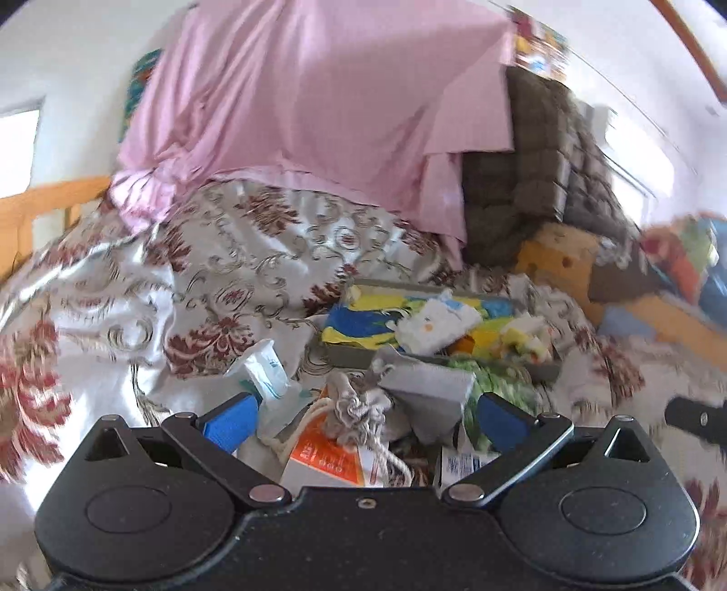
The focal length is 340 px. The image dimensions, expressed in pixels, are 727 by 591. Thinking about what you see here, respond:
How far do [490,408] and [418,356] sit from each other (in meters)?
0.329

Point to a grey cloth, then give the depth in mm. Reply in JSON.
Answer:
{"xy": [425, 393], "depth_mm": 301}

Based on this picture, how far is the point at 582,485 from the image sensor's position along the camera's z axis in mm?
54

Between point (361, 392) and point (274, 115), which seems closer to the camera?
point (361, 392)

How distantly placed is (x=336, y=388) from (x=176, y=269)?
42.5 centimetres

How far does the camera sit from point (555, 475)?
6.0 centimetres

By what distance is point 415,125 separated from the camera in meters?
1.056

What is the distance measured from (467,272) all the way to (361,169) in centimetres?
51.6

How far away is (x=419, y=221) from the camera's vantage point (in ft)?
2.968

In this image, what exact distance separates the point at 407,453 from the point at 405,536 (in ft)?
0.952

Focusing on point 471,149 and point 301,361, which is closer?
point 301,361

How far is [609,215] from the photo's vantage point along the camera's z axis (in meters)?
0.807

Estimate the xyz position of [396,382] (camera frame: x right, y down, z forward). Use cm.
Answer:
(2.8, 6.7, 32.5)

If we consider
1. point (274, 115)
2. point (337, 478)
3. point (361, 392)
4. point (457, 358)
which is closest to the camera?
point (337, 478)

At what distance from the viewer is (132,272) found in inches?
16.29

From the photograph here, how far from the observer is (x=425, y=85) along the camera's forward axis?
3.356ft

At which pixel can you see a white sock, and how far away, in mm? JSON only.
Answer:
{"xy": [435, 323], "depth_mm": 496}

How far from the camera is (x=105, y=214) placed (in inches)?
21.81

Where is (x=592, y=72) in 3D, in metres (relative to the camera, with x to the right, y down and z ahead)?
(1.227, -1.317, 1.189)
